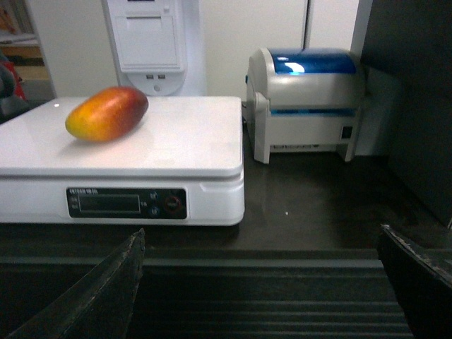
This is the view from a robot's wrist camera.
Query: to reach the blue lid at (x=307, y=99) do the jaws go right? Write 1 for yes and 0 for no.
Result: 1
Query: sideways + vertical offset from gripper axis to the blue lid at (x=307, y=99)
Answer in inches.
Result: Right: 4.1in; down: 1.9in
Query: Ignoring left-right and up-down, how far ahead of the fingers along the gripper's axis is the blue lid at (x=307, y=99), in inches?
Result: Around 14.4in
